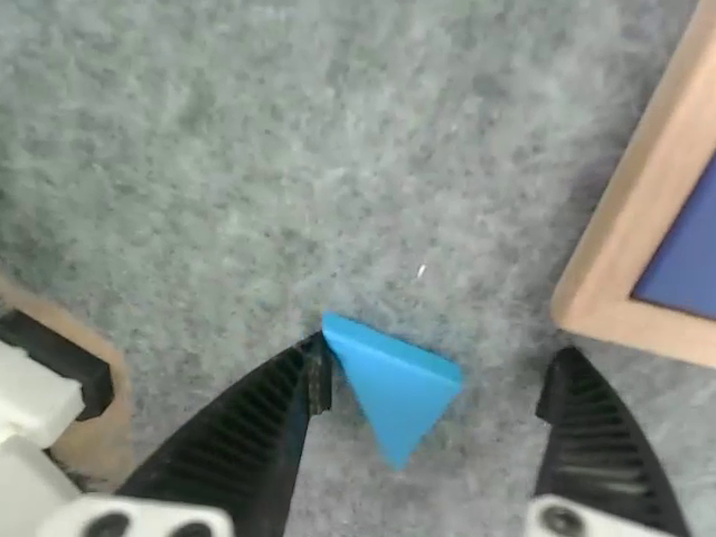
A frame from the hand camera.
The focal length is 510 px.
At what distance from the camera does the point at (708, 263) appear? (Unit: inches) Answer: 3.5
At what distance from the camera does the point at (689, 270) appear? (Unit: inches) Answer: 3.6
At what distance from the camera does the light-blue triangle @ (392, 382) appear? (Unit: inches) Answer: 4.5
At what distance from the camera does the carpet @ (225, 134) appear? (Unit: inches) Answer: 3.9
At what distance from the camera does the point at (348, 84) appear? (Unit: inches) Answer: 3.6
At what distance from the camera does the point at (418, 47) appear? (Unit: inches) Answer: 3.4
